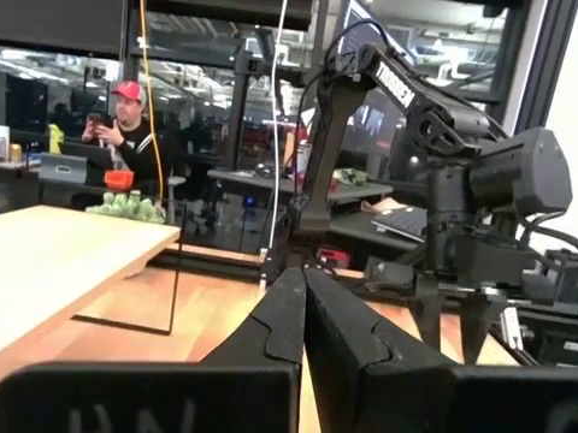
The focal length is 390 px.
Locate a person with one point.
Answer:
(125,130)

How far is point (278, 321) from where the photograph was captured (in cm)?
7.2

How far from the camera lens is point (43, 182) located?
6.109 feet

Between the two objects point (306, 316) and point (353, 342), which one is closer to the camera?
point (353, 342)

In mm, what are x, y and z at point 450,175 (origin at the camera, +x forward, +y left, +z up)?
(437, -177, 45)

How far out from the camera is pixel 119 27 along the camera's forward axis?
2.695 meters

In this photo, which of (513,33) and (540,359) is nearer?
(540,359)

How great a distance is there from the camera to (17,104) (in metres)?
2.805

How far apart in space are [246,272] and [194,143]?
8.177ft

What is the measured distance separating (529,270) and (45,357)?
1.756 feet

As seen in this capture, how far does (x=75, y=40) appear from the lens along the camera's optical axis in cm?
270.4

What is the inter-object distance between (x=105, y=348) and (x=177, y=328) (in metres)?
0.102

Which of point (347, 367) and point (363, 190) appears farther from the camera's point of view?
point (363, 190)

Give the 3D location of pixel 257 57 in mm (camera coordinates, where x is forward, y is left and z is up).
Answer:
(1632, 136, 669)

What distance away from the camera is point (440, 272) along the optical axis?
1.390ft

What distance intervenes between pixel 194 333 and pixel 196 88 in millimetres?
2832

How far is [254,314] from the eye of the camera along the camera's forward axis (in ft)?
0.248

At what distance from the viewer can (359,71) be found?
0.564 m
